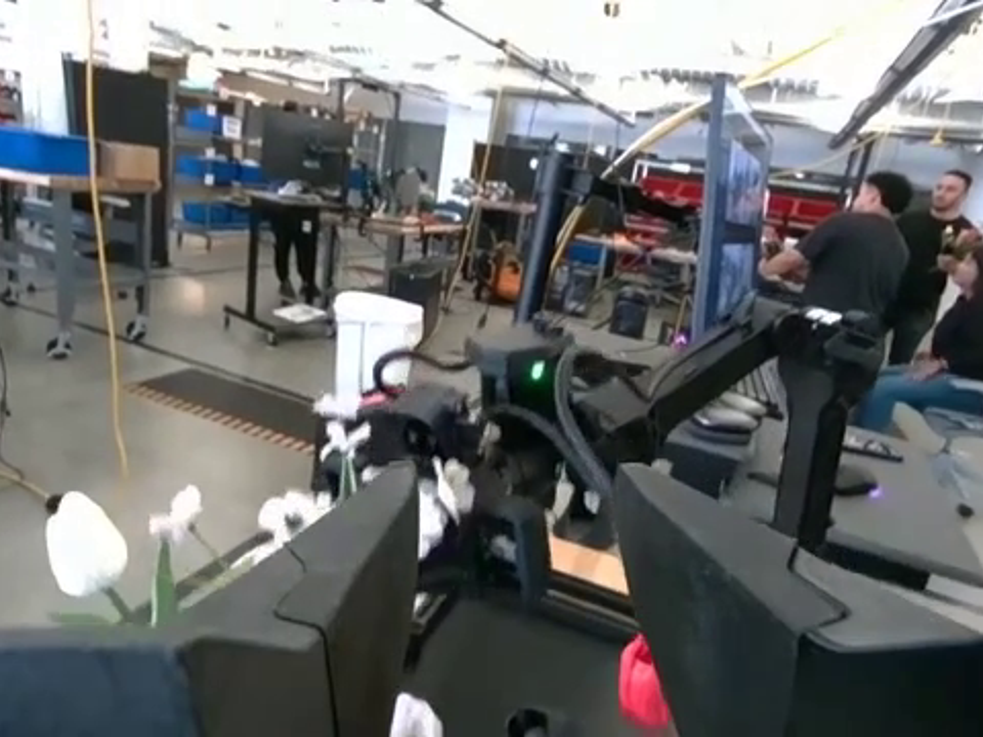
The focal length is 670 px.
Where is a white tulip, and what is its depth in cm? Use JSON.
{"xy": [82, 539], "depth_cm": 31.0}
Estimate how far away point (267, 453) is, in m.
3.00
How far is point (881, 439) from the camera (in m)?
1.37
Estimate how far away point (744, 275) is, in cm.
128.9
